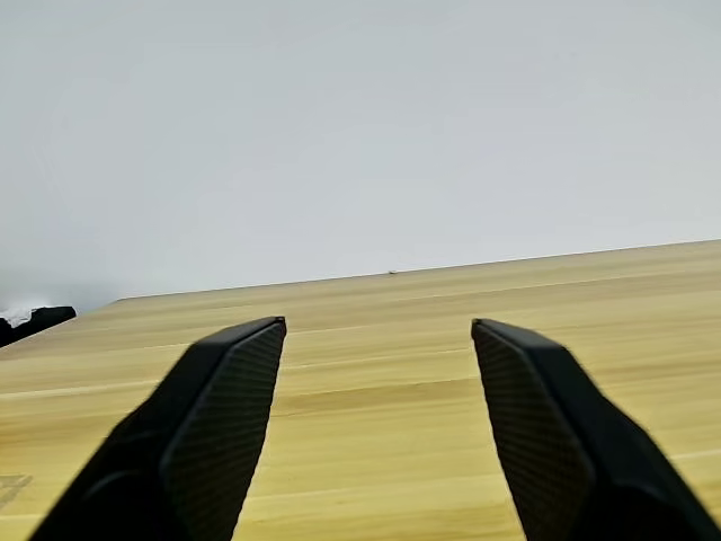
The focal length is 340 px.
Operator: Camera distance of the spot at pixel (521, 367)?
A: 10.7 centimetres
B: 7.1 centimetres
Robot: B
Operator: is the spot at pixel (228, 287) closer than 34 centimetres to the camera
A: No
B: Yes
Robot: A
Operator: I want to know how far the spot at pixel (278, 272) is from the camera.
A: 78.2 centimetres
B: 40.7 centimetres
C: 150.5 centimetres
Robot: A
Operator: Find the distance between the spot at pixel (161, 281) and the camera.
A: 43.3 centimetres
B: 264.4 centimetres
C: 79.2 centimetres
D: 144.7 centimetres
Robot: C
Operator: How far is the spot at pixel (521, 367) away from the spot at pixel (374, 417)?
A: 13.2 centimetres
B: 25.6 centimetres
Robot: B
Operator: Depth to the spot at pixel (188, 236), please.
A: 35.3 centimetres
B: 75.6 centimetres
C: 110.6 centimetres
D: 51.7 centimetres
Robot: B
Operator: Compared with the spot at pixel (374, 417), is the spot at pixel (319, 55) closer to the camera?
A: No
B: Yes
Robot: A
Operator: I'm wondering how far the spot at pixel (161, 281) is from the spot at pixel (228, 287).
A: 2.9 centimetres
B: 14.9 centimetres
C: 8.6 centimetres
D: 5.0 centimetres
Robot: B
